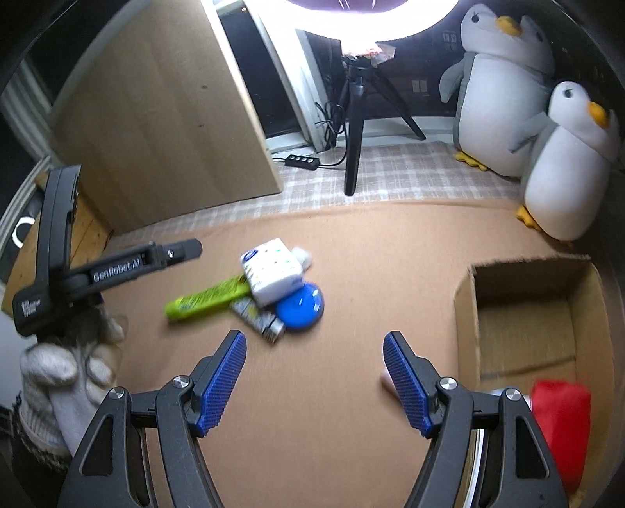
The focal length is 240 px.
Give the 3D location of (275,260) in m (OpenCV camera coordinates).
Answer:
(-0.040, -0.008, 0.251)

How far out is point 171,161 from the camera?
342 mm

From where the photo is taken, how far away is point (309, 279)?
0.899 feet

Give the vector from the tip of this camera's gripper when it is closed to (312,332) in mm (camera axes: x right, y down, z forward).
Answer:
(-2, 29, 112)

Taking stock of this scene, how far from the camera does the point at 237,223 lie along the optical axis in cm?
36.1

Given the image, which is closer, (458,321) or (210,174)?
(458,321)

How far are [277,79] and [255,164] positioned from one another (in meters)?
0.168

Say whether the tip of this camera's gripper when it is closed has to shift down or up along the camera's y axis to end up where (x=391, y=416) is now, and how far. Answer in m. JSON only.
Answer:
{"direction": "down", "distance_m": 0.095}

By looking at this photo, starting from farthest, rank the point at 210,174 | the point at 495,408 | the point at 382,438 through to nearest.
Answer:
the point at 210,174 > the point at 382,438 > the point at 495,408

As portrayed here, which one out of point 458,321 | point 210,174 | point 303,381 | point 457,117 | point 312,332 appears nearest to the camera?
point 458,321

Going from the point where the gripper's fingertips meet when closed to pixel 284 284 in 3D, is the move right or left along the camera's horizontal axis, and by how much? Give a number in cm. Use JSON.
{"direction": "left", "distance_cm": 3.0}

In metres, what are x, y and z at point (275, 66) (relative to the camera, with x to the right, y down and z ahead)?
(-0.059, -0.317, 0.274)

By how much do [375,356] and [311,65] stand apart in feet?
1.360

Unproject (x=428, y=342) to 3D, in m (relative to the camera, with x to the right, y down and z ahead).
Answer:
(0.108, 0.069, 0.201)

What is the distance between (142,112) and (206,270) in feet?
0.993

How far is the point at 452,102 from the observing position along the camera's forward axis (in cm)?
28.5

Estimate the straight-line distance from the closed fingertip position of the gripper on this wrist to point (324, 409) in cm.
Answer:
11.8

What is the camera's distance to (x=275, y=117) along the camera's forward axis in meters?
0.392

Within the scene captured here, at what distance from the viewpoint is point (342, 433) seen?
181 mm

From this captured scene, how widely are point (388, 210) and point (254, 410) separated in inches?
11.09

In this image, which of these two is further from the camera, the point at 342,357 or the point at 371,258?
the point at 371,258

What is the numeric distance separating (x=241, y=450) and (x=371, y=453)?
0.440 feet

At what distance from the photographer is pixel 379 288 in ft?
0.800

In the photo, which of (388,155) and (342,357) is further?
(388,155)

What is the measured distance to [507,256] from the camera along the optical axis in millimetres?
211

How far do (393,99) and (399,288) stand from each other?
275 mm

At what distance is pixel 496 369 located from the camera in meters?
0.160
